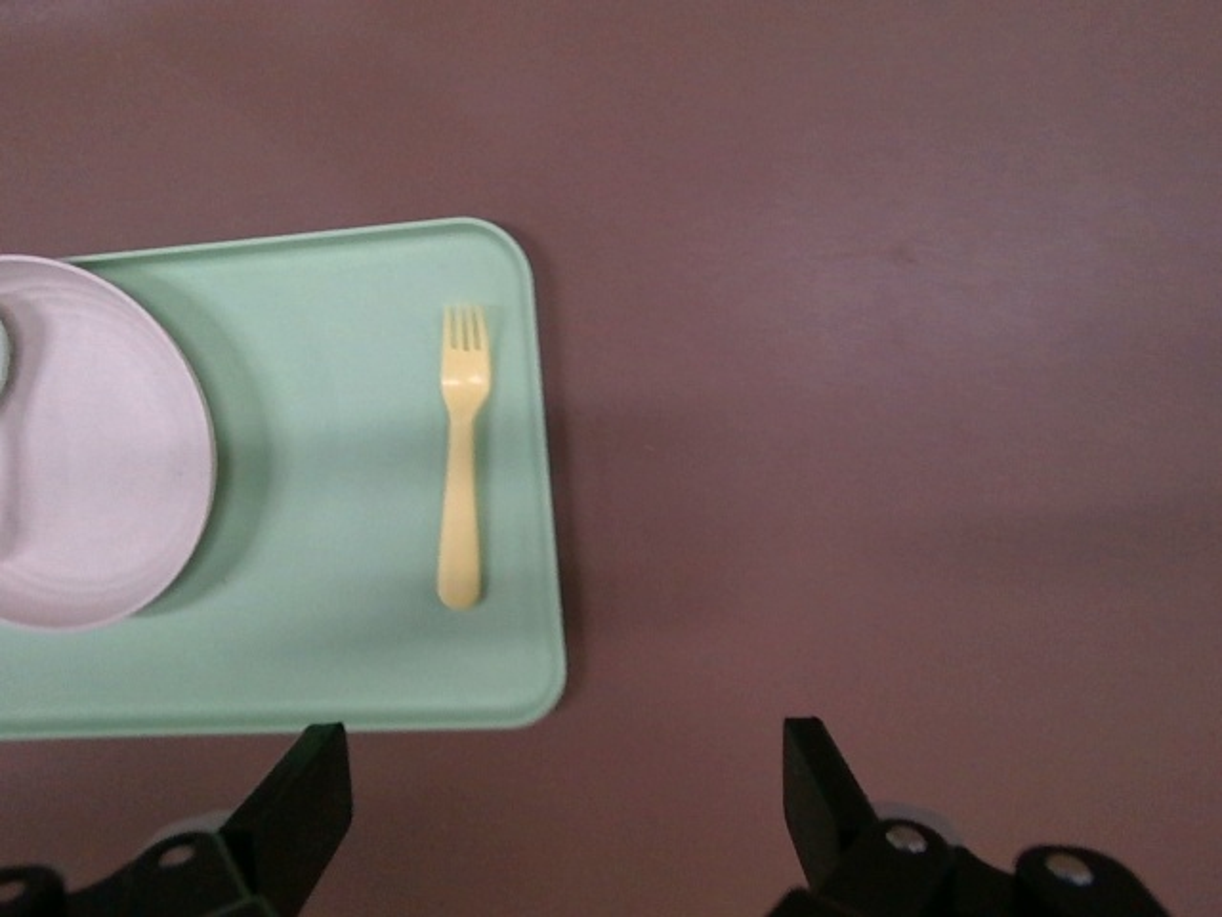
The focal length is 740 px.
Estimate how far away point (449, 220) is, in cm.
35.6
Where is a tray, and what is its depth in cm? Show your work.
Location: (302, 616)
Edges: (273, 239), (283, 730)
Span in pixels = √((283 - 273)² + (730 - 239)²) = 491 px
Real span ≈ 26.8 cm
Distance from the camera = focal length · real span / span in pixels = 740 · 26.8 / 491 = 40.4 cm
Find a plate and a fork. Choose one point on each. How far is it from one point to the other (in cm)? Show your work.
Plate: at (107, 453), depth ≈ 39.5 cm
Fork: at (464, 329), depth ≈ 37.2 cm
Difference across the image ≈ 20.7 cm
Depth difference = 39.5 - 37.2 = 2.3 cm
Straight-line distance = √(difference across the image² + depth difference²) = √(20.7² + 2.3²) = 20.8 cm
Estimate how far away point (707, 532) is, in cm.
37.7
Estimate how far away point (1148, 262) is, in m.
0.339
